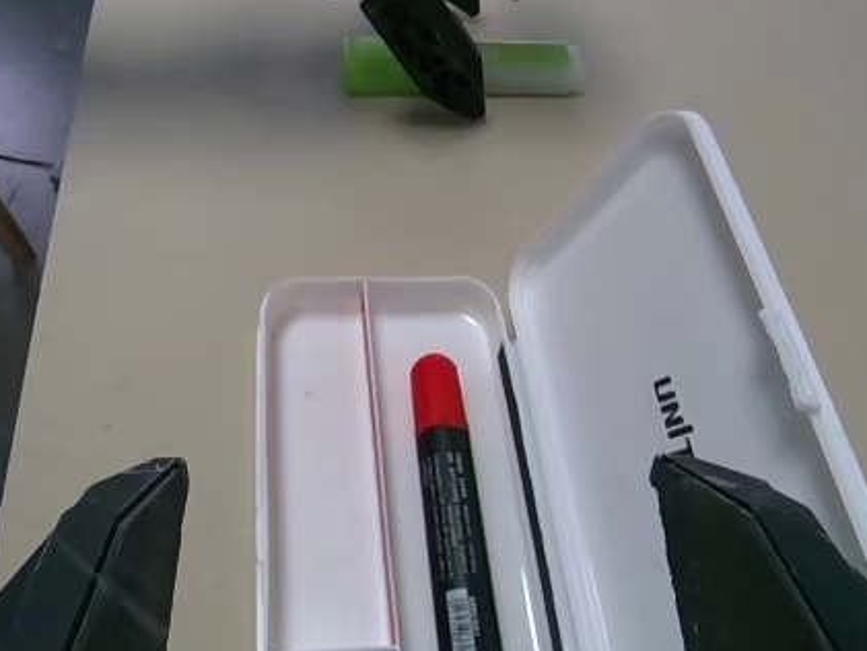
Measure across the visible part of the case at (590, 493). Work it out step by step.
Real span ≈ 15.7 cm
Edges: (257, 642), (824, 389)
Apparent span = sqrt((824 - 257)^2 + (642 - 389)^2) = 621 px
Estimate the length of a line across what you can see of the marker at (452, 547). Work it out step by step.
Real span ≈ 1.6 cm
Edges: (429, 550), (484, 544)
Apparent span = sqrt((484 - 429)^2 + (550 - 544)^2) = 55 px
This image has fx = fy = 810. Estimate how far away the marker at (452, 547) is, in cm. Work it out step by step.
Depth = focal length * real span / apparent span = 810 * 1.6 / 55 = 23.6 cm
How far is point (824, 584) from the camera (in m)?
0.087
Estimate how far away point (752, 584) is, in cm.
9.4
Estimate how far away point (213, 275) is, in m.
0.302
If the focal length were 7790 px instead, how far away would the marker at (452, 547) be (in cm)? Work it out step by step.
Depth = focal length * real span / apparent span = 7790 * 1.6 / 55 = 226.6 cm
